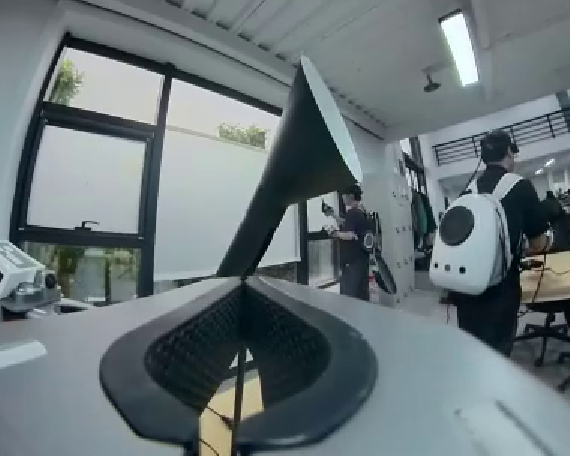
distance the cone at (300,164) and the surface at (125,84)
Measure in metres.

1.957 m

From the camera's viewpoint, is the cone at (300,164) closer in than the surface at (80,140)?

yes

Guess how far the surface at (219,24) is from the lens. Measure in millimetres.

1371 mm

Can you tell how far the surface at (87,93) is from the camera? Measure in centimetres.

107.1 cm

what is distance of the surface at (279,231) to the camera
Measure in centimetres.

246.5 cm

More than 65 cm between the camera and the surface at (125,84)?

yes

